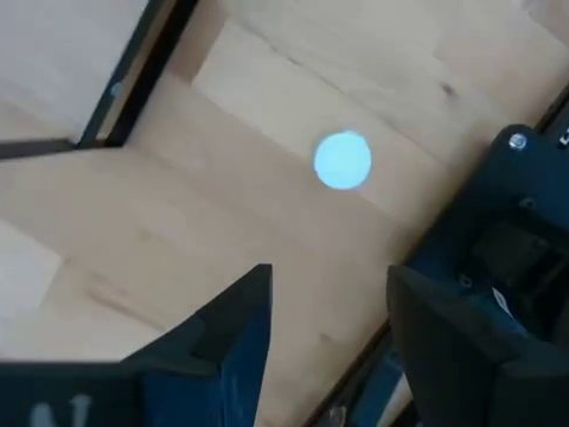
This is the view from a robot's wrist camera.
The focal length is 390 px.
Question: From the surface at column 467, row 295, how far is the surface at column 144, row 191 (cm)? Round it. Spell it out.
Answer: twenty-one centimetres

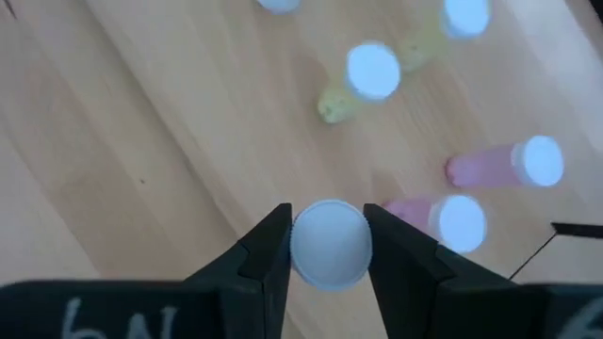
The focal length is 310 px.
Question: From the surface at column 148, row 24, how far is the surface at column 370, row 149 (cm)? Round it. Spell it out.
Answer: sixteen centimetres

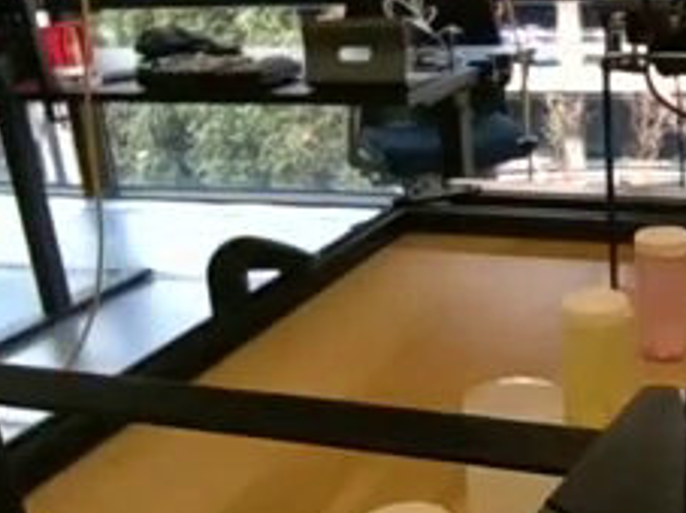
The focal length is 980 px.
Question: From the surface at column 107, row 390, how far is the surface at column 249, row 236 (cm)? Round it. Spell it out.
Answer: fifty-seven centimetres

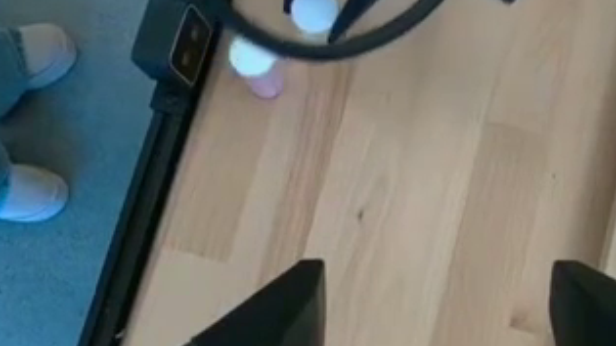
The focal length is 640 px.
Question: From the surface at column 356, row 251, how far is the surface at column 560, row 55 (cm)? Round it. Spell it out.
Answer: nineteen centimetres

